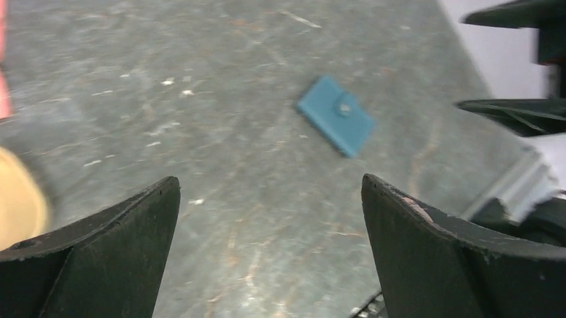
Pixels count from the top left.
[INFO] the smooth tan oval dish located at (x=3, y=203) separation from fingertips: 26.7 cm.
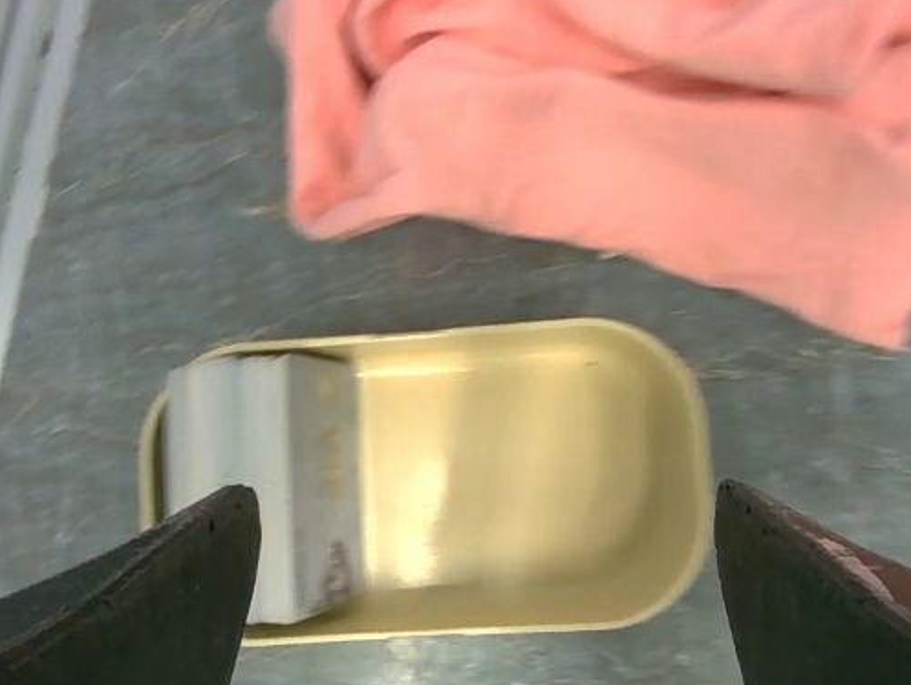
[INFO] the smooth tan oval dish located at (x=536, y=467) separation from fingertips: 15.1 cm.
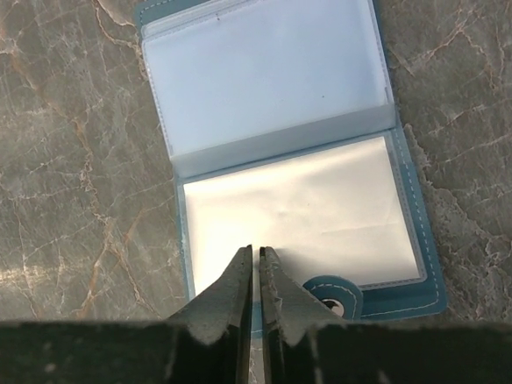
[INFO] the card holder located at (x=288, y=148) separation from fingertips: 4.6 cm.
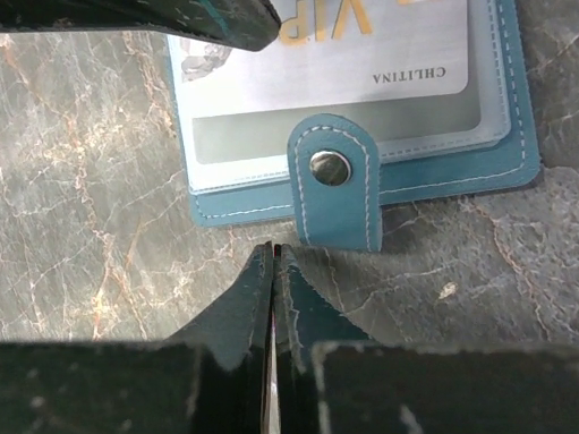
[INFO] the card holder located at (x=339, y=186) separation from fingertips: 4.4 cm.
